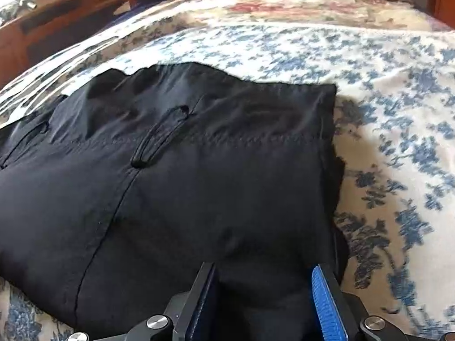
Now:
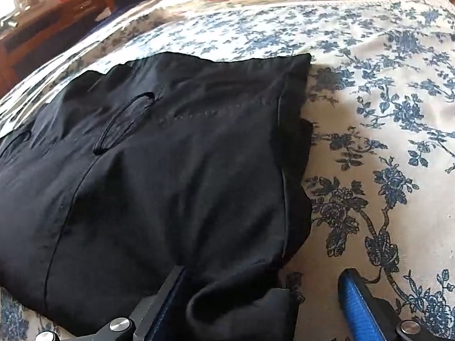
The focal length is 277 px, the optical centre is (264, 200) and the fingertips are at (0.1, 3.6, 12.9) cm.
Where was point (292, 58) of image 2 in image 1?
[319, 87]
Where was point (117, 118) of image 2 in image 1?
[154, 130]
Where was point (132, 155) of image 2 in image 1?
[172, 172]
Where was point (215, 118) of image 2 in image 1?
[257, 145]
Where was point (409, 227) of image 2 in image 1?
[424, 266]
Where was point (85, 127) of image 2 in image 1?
[113, 131]
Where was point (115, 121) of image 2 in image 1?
[152, 133]
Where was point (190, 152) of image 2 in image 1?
[232, 178]
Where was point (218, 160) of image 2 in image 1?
[265, 191]
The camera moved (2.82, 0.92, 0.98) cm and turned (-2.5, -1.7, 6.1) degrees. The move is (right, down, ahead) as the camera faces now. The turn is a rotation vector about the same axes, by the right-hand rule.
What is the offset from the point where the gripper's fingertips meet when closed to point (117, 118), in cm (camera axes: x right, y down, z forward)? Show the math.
In image 1: (154, 130)
Lens distortion: too large to triangulate
Estimated depth ≈ 20.1 cm
Right of the camera ≈ -12.3 cm
Down from the camera ≈ -6.9 cm
From the fingertips = (right, down, depth) - fingertips = (-12.3, -6.9, 20.1) - (0.1, 3.6, 12.9) = (-12.4, -10.5, 7.2) cm
If I closed now, would that point be between the fingertips? no
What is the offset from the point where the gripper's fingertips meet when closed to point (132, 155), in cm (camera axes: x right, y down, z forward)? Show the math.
In image 1: (172, 172)
Lens distortion: too large to triangulate
Estimated depth ≈ 14.7 cm
Right of the camera ≈ -7.7 cm
Down from the camera ≈ -2.6 cm
From the fingertips = (right, down, depth) - fingertips = (-7.7, -2.6, 14.7) - (0.1, 3.6, 12.9) = (-7.8, -6.2, 1.8) cm
If I closed now, would that point be between the fingertips? no
